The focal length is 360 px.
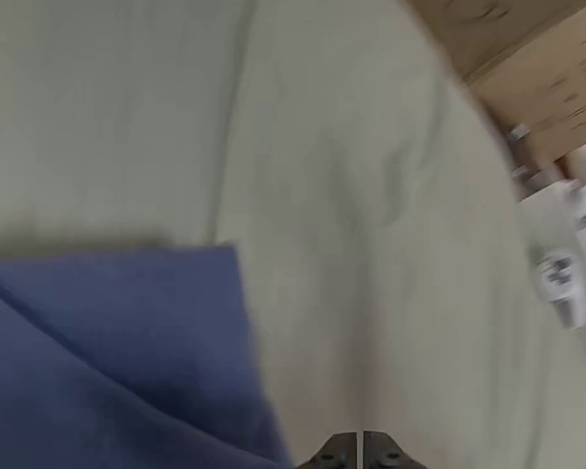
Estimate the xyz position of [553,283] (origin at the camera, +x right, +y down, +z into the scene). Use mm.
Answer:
(335, 55, 380)

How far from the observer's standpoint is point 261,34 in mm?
251

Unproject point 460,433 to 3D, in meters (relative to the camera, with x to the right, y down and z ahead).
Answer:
(0.108, 0.131, 0.195)

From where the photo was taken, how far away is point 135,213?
0.15 metres

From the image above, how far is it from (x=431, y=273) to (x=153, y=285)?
189mm

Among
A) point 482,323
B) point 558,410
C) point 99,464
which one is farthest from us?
point 558,410

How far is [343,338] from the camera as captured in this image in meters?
0.18

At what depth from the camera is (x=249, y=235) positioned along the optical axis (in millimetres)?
174

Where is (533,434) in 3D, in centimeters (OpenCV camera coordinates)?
(21.8, 18.3, 24.6)

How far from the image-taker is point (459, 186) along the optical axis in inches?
13.26

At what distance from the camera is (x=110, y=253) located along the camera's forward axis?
129 mm

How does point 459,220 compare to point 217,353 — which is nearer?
point 217,353

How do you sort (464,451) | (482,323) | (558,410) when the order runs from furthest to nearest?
(558,410) → (482,323) → (464,451)

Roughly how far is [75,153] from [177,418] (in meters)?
0.12

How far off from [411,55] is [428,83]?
0.172ft

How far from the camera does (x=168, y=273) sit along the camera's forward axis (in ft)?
0.46

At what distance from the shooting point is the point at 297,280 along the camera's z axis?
0.18 m

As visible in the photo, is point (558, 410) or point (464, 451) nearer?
point (464, 451)

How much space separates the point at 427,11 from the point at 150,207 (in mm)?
700

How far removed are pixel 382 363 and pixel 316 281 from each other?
59 millimetres

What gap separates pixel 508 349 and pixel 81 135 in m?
0.35

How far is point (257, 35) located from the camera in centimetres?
24.7

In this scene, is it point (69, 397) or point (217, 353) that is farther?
point (217, 353)
